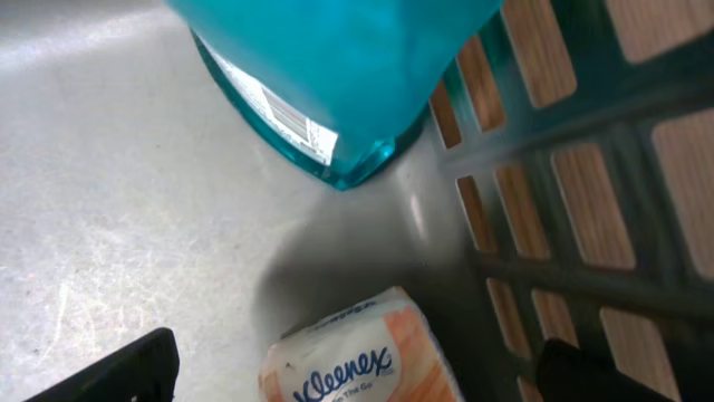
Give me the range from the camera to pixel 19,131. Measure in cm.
13.1 cm
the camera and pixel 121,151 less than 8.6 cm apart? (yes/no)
No
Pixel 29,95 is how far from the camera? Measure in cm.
13.1 cm
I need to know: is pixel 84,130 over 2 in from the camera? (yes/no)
Yes
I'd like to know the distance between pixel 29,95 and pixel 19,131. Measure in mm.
14 mm
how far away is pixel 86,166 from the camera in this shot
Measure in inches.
5.2 in
